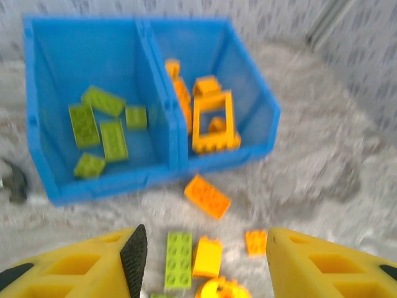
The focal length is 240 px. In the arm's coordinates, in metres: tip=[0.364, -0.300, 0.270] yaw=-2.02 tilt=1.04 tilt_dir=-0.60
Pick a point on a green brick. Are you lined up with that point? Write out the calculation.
Green brick: pixel (179, 261)
Spot straight below the gripper: (154, 284)
Offset right in the image ≈ 0.026 m
Offset up in the image ≈ 0.024 m
Image right, in the arm's axes = (cos(yaw), sin(yaw)) = (cos(-2.02), sin(-2.02)) = (-0.434, -0.901)
Image up, in the arm's axes = (-sin(yaw), cos(yaw)) = (0.901, -0.434)
Move = offset right × image right + offset up × image up = 0.026 × (-0.434, -0.901) + 0.024 × (0.901, -0.434) = (0.010, -0.034) m
Target = tip + move = (0.364, -0.300) + (0.010, -0.034) = (0.374, -0.334) m
Distance to move = √(0.010² + (-0.034)²) = 0.035 m
Lined up (within 0.02 m)? 0.035 ≥ 0.02, so no
